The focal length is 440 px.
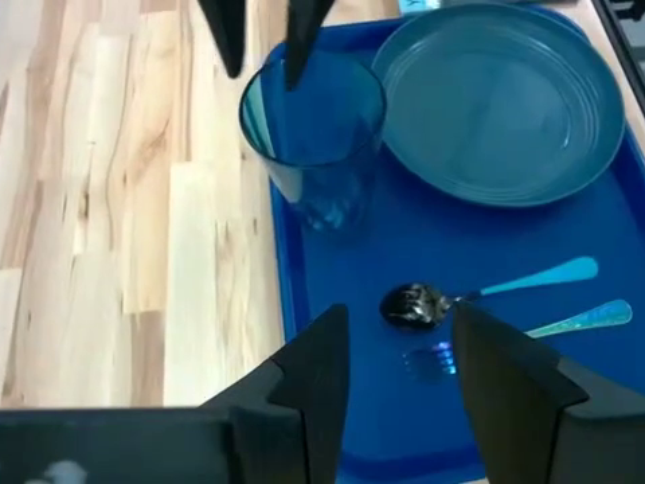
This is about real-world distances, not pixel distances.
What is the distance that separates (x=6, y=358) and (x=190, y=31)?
0.381m

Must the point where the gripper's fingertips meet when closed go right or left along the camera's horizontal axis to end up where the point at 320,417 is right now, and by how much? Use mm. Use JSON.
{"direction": "left", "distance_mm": 20}

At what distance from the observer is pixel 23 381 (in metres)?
0.377

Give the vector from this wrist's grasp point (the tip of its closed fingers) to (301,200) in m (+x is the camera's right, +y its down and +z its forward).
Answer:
(-0.034, -0.049, 0.204)

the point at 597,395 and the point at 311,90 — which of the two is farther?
the point at 311,90

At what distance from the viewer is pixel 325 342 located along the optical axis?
0.082m

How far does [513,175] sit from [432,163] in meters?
0.080

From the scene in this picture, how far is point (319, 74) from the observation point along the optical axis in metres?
0.297

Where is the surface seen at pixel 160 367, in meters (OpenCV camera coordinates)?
(-0.134, 0.105, 0.373)

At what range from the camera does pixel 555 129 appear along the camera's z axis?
1.402 feet

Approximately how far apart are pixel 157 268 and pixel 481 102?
362 mm

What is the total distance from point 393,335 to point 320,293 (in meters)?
0.073

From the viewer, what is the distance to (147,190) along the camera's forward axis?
44.0cm

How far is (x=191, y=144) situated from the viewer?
1.497 ft

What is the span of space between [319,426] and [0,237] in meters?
0.472

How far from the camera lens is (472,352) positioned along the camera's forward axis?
0.088 metres

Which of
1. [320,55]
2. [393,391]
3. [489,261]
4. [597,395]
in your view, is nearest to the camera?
[597,395]

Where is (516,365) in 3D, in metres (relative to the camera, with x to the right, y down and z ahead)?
(0.032, 0.020, 0.068)

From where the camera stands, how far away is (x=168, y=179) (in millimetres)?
443

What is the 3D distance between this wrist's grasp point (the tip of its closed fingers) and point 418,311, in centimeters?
24.8

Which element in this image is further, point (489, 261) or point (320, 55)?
point (489, 261)

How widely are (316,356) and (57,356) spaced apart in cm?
38.7

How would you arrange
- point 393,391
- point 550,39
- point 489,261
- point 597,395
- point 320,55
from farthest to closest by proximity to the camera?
point 550,39 > point 489,261 > point 393,391 > point 320,55 > point 597,395

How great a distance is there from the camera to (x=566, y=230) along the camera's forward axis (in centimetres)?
39.0

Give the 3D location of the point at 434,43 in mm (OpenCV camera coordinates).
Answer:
(122, -214, 462)

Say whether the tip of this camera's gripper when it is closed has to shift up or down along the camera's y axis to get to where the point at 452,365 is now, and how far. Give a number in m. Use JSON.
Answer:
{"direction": "down", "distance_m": 0.082}

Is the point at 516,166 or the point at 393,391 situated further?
the point at 516,166
